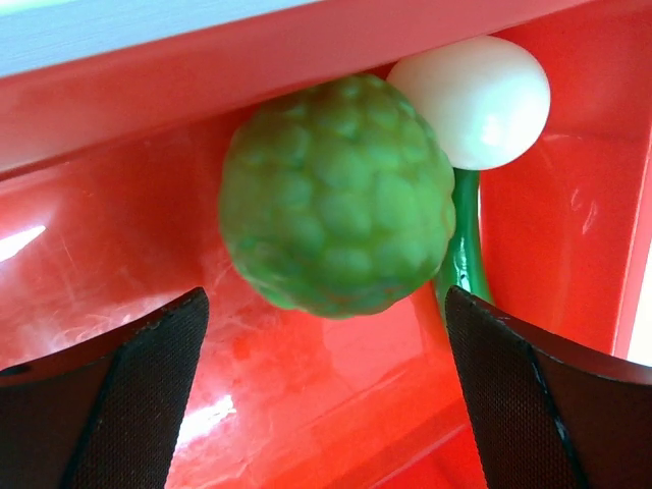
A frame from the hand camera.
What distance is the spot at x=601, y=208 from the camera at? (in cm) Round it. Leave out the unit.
16
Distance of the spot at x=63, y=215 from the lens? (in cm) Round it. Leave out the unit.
14
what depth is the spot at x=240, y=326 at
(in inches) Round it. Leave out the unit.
7
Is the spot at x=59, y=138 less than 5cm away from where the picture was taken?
No.
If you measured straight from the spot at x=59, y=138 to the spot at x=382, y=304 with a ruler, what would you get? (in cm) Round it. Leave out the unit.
10
